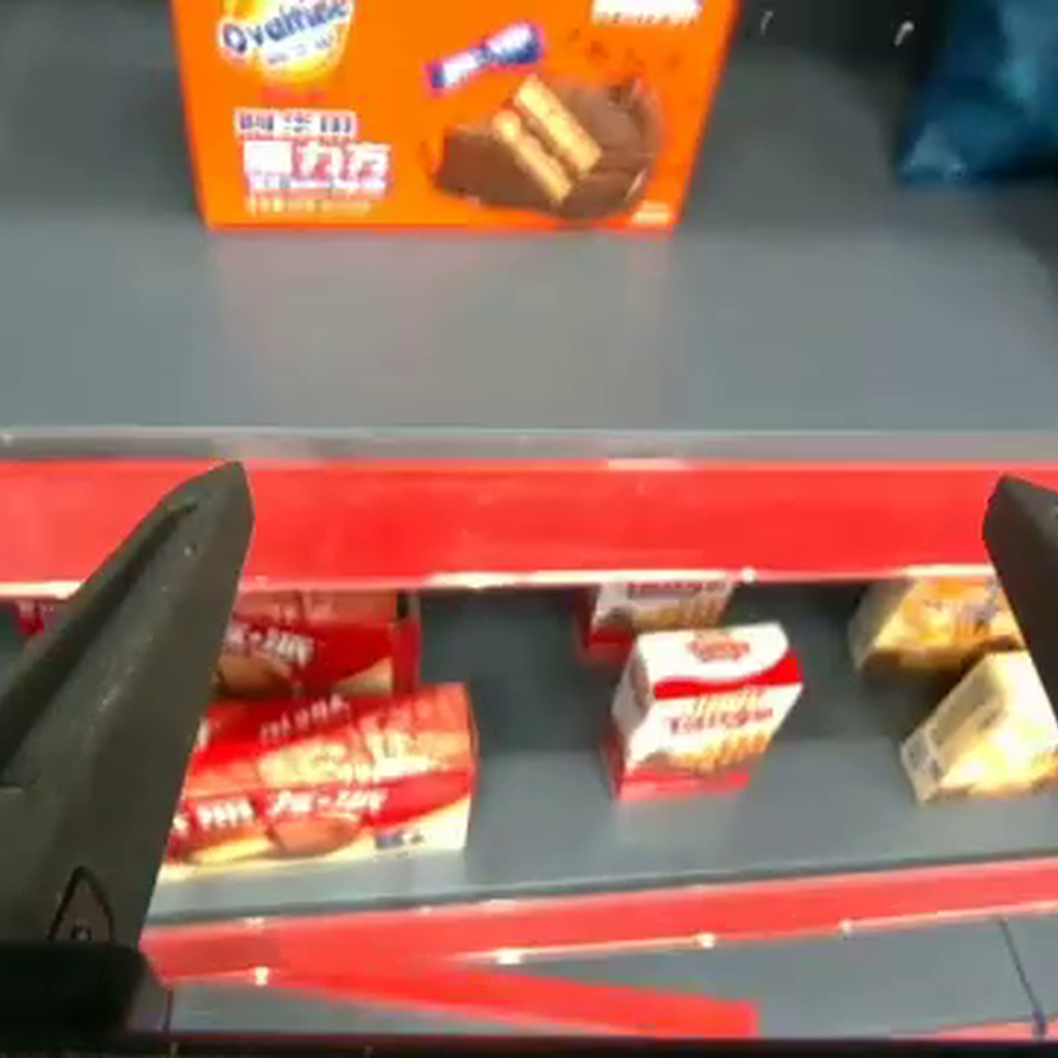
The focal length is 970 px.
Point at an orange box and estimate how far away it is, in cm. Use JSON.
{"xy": [459, 110], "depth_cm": 29.8}
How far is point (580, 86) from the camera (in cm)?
29.9
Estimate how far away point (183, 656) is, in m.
0.099
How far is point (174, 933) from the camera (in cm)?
54.5
